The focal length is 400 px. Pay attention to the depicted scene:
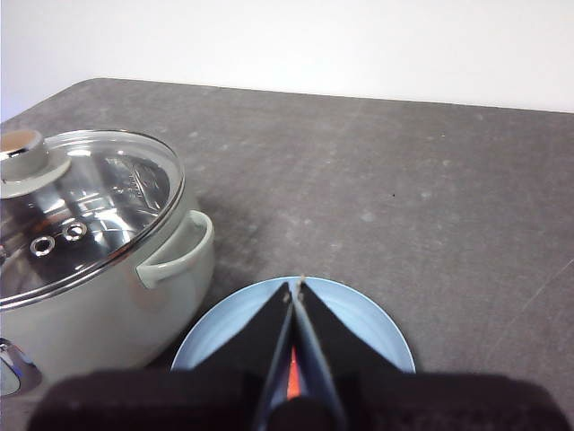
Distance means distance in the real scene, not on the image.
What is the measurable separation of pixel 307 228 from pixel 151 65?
2.094ft

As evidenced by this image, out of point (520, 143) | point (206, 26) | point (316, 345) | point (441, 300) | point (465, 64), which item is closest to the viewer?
point (316, 345)

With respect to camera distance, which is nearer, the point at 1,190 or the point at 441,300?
the point at 1,190

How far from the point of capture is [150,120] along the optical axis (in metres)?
0.773

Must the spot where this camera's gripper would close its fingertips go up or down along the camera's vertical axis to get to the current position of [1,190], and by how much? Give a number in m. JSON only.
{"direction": "up", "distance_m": 0.044}

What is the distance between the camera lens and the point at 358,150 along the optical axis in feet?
2.056

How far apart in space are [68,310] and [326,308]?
0.239m

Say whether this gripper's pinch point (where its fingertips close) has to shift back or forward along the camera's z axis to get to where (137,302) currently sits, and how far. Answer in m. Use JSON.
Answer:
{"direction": "forward", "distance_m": 0.175}

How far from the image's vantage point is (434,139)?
2.066 feet

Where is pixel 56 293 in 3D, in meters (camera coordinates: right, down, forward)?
(-0.157, 0.052, 0.268)

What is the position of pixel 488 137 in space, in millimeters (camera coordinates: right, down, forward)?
(295, -116, 618)

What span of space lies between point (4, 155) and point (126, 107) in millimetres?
568

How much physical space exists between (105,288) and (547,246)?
436 mm

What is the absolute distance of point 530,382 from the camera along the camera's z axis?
1.085ft

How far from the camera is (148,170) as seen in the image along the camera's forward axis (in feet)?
1.376

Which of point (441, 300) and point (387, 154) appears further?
point (387, 154)

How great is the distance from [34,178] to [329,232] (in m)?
0.304

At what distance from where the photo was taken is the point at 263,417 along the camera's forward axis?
7.7 centimetres

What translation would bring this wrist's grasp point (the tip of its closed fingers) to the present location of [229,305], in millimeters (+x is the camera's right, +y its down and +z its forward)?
(-63, 63, 258)

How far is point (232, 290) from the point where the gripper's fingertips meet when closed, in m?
0.311

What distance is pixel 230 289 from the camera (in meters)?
0.434

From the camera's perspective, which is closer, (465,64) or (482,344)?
(482,344)

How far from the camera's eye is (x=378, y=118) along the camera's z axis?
0.701 metres

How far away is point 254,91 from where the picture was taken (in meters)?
0.840

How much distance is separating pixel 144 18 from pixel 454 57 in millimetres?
616

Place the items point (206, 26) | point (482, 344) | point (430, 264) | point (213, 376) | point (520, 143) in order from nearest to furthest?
point (213, 376), point (482, 344), point (430, 264), point (520, 143), point (206, 26)

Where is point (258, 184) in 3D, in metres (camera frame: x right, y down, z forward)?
(-0.051, -0.043, 0.579)
